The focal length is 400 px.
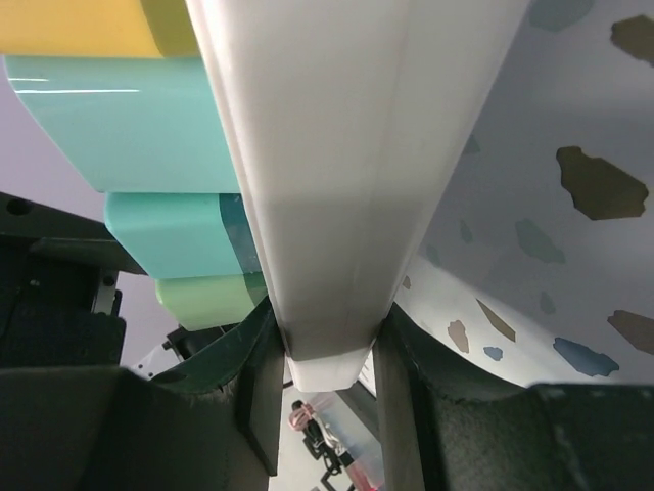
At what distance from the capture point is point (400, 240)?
3.37 inches

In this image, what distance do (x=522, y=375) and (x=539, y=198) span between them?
0.256ft

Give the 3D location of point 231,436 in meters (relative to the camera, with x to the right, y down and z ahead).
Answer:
(-0.018, 0.033, 0.070)

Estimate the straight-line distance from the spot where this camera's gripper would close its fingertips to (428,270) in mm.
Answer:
42

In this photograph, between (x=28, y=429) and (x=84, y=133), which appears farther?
(x=84, y=133)

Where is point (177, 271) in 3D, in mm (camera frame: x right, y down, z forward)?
(-53, 7, 135)

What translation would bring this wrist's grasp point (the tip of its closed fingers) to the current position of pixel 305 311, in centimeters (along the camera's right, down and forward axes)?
(-0.7, -0.2, -3.9)

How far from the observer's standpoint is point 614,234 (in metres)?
0.09

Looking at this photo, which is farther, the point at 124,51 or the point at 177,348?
the point at 177,348

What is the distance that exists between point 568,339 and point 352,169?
89 mm

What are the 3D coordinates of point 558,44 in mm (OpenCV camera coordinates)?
(42, -39, 74)

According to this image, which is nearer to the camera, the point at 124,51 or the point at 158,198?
the point at 124,51

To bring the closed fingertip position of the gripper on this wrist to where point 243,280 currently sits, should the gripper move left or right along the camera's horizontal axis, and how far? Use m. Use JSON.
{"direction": "left", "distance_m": 0.031}

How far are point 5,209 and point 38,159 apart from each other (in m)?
0.58

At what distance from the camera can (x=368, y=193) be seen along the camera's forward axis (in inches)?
2.85

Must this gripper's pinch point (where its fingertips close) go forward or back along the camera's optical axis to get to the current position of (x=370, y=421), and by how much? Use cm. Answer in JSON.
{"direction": "forward", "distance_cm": 28.4}

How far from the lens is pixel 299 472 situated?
1.69 metres

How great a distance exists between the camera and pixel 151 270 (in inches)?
5.24

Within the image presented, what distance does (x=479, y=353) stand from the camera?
0.17 metres

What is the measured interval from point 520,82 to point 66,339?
21.5 centimetres

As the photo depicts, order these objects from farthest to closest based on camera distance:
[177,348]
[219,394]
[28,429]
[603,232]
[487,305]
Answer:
[177,348], [487,305], [603,232], [219,394], [28,429]

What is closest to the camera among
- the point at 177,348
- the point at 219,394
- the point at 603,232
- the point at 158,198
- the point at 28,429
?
the point at 28,429

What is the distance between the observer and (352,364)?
0.15 m

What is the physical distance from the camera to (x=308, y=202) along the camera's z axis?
0.241 ft

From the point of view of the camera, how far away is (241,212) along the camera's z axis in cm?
11.8

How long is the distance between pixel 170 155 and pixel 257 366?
0.186 ft

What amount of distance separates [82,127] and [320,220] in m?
0.06
